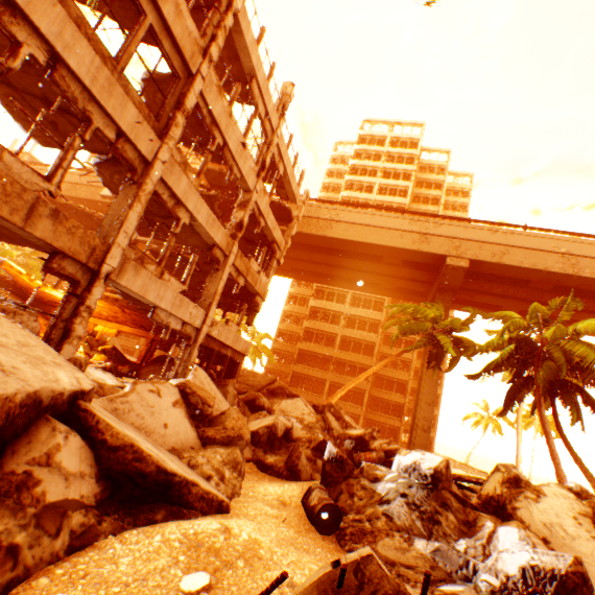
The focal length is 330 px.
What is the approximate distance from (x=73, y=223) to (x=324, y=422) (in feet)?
33.3

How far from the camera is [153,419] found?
22.2ft

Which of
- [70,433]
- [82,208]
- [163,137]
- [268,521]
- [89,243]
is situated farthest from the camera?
[82,208]

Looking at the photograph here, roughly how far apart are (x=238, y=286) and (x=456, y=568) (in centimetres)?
1190

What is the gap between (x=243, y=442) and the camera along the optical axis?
309 inches

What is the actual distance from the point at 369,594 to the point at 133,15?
11.7m

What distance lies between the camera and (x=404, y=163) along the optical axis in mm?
50546

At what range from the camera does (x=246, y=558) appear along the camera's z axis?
11.8 ft

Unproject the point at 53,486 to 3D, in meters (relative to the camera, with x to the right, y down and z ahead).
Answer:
(-2.36, 1.84, 3.30)

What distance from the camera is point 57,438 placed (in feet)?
11.7

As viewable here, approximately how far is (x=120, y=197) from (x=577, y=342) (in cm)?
2149

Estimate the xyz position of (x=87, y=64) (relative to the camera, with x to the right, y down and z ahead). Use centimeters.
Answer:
(-398, -443, 654)

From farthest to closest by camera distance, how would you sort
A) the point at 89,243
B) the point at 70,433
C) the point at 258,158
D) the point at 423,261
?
the point at 423,261, the point at 258,158, the point at 89,243, the point at 70,433

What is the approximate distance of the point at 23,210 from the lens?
19.6ft

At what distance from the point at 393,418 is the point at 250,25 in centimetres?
4271

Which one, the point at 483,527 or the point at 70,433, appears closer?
the point at 70,433

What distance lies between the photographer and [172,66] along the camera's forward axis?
8.81 m

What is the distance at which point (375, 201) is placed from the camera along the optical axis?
161ft

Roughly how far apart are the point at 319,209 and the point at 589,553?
88.5ft

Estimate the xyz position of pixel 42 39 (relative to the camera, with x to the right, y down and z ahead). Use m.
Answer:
(-4.29, -4.36, 5.84)

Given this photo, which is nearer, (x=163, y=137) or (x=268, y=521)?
(x=268, y=521)

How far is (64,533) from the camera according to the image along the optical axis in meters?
3.21

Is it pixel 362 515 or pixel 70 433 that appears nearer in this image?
pixel 70 433
